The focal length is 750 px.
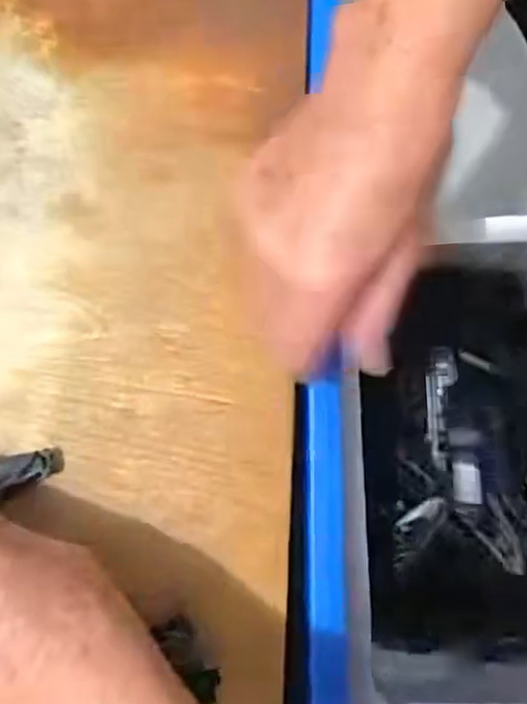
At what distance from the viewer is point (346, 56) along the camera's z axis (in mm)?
278

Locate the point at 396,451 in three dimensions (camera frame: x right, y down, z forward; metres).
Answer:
(0.093, 0.068, 0.544)

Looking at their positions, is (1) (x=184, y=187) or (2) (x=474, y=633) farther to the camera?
(2) (x=474, y=633)

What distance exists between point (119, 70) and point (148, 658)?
28.0 cm

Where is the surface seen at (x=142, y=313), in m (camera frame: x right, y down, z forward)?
(-0.059, -0.020, 0.367)

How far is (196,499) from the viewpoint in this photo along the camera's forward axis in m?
0.36

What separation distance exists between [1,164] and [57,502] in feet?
0.56

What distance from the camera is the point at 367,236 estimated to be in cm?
27.8

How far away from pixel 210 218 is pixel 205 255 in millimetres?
19

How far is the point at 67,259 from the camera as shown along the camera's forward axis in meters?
0.37

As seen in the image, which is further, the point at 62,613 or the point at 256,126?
the point at 256,126

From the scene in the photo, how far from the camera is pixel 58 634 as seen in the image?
0.25 meters

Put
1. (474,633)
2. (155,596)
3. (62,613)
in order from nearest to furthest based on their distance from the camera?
(62,613) < (155,596) < (474,633)

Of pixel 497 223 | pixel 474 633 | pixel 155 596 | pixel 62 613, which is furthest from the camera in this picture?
pixel 474 633

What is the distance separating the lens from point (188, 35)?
1.252 feet

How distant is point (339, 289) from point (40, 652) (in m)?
0.16

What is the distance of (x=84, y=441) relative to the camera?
0.36m

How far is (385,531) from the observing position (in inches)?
20.89

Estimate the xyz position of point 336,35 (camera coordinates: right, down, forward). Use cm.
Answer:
(2.9, -12.5, 28.5)

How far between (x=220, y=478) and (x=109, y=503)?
53 millimetres

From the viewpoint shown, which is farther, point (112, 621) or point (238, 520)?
point (238, 520)

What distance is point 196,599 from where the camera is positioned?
1.165 feet

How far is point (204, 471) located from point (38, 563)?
0.344 ft
